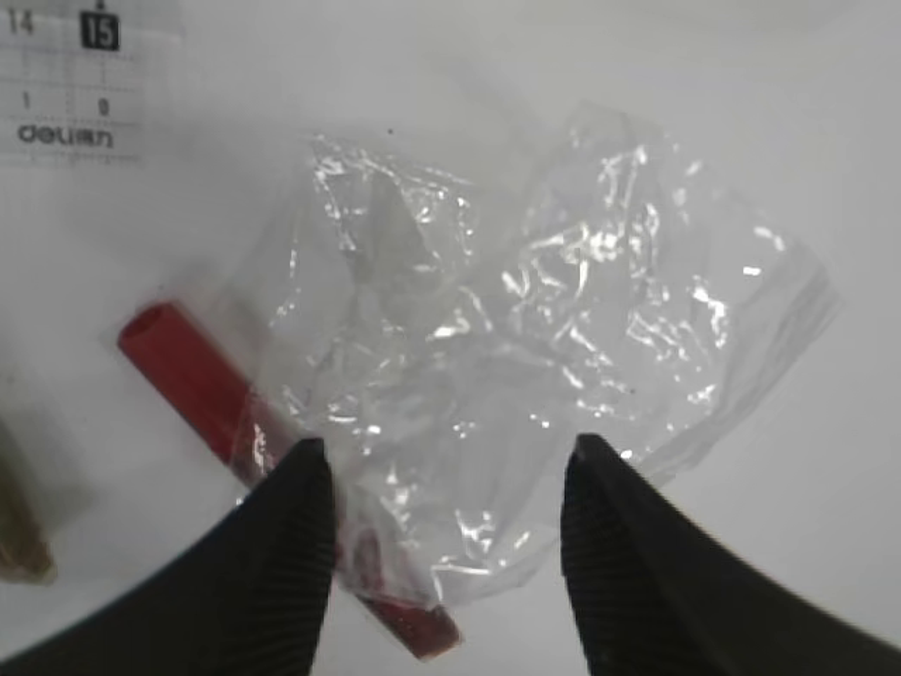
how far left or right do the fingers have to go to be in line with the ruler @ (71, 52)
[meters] 0.053 m left
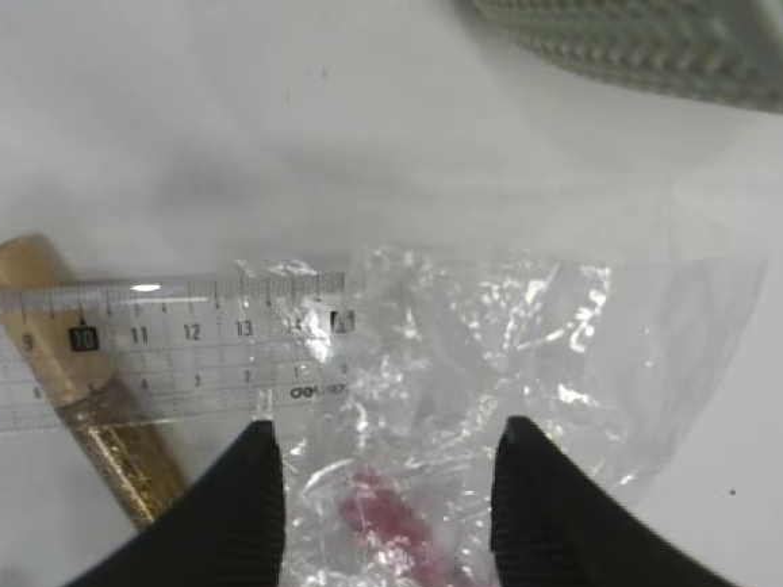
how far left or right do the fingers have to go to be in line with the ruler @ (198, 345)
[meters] 0.037 m left
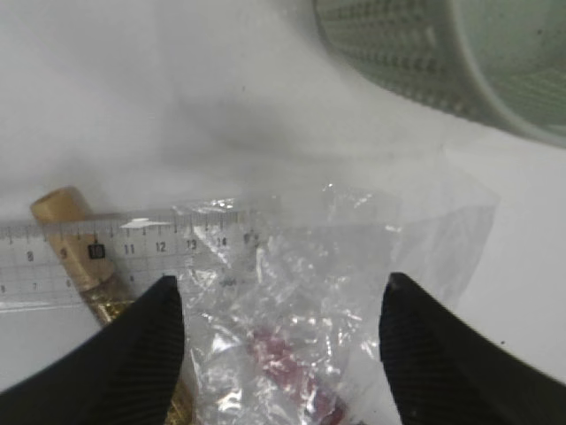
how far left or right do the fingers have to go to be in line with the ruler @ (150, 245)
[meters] 0.043 m left
